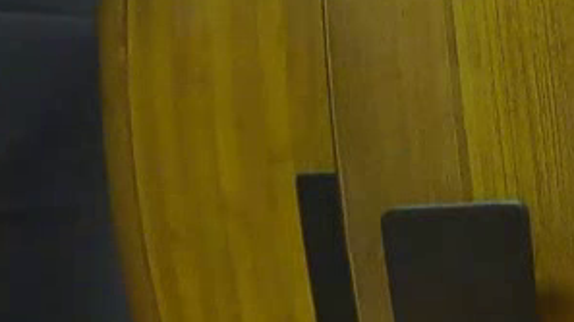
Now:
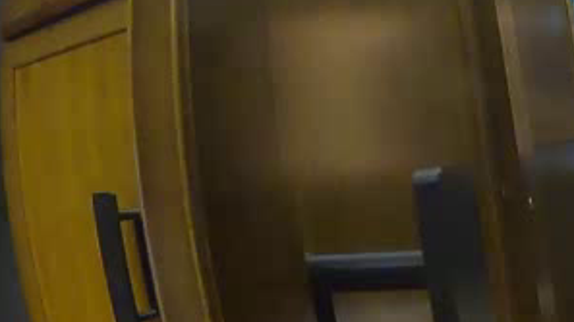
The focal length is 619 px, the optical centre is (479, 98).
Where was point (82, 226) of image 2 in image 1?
[267, 216]
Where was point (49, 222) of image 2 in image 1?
[199, 207]
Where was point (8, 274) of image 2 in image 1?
[108, 250]
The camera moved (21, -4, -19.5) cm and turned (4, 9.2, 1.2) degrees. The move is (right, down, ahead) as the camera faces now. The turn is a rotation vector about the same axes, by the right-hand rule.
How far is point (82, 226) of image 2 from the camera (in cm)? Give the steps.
Same point in image 1: (267, 216)
Lens distortion: too large to triangulate
Depth ≈ 48.4 cm
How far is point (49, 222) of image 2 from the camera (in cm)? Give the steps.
Same point in image 1: (199, 207)
Lens distortion: too large to triangulate
Depth ≈ 50.1 cm
